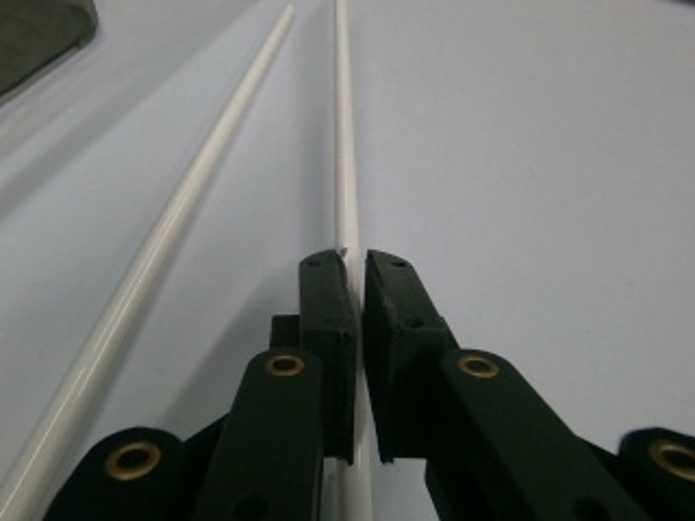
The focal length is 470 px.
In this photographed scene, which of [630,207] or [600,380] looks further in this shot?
[630,207]

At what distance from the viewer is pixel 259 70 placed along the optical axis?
16.0 centimetres

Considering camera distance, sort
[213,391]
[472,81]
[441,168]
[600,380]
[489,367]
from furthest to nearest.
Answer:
[472,81], [441,168], [600,380], [213,391], [489,367]

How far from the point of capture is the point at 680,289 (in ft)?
0.491

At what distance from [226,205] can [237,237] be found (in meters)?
0.011

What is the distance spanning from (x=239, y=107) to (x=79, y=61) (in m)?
0.056

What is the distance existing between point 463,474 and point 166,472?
3.9 cm

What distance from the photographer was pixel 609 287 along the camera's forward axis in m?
0.145

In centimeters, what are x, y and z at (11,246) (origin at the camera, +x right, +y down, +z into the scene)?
(-8.8, -0.4, 11.6)

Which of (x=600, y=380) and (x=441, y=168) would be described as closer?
(x=600, y=380)

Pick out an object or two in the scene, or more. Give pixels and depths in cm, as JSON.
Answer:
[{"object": "chopsticks", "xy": [170, 226], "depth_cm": 12.7}]

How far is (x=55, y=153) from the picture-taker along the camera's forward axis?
131mm

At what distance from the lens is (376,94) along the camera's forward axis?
165mm

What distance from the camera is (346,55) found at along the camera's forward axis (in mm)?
170

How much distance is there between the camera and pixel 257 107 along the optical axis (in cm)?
15.3

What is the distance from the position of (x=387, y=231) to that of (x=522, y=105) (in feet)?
0.259

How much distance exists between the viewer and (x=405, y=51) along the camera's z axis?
0.179m

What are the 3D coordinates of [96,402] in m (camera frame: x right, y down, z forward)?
(-0.057, 0.033, 0.103)
